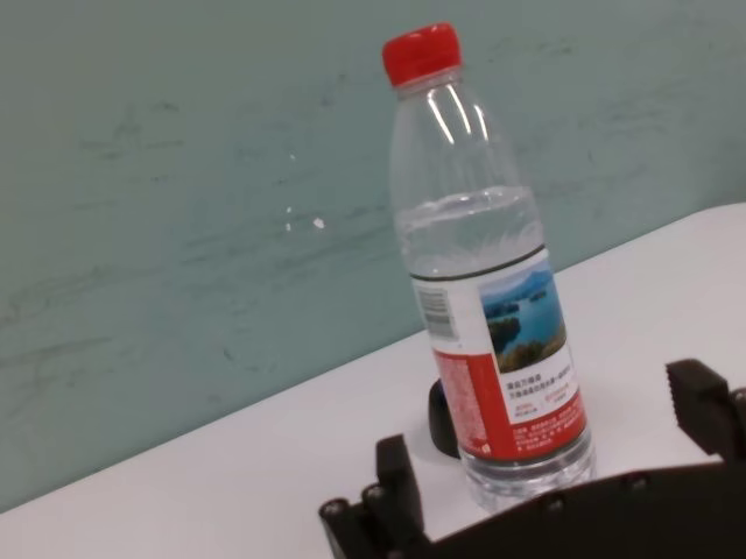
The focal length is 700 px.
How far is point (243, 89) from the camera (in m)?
0.541
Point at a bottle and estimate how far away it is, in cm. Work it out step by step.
Pixel: (470, 233)
Opposite edges: (414, 282), (544, 245)
Span in pixels = √((544 − 414)² + (282 − 245)²) = 135 px
Real span ≈ 5.8 cm
Distance = focal length × real span / span in pixels = 700 × 5.8 / 135 = 30.1 cm
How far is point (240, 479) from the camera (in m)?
0.451
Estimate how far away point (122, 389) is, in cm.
52.8
